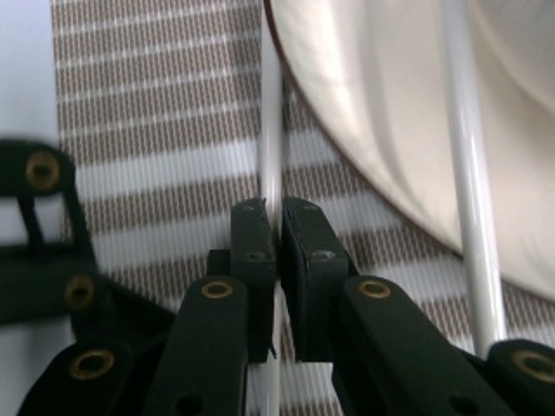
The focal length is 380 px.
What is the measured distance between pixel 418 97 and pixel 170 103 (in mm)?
77

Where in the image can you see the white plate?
(326, 111)

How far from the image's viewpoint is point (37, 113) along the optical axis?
0.117 m

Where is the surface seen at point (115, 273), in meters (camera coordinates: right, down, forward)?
(-0.049, 0.020, 0.109)

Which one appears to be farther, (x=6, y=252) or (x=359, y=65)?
(x=359, y=65)

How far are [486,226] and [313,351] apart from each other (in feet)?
0.142

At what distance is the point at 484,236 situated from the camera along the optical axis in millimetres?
80

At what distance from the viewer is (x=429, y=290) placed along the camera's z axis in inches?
4.45

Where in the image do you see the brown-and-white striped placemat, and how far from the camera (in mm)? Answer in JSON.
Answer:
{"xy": [162, 104], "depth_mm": 120}

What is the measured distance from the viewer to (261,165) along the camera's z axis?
118mm

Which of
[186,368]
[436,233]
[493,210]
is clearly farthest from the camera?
[493,210]

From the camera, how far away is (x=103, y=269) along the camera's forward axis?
4.29 inches

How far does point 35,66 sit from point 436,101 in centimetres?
13.2

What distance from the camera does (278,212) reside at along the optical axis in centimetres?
10.5

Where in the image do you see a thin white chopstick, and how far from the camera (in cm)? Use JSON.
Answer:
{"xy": [271, 130], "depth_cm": 11.9}

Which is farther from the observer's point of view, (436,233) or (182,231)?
(182,231)

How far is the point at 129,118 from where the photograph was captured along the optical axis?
0.119 metres

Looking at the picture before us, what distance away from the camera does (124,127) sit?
11.8cm

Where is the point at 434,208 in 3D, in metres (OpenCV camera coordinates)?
(0.041, 0.000, 0.103)

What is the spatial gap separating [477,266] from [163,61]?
10.8 cm
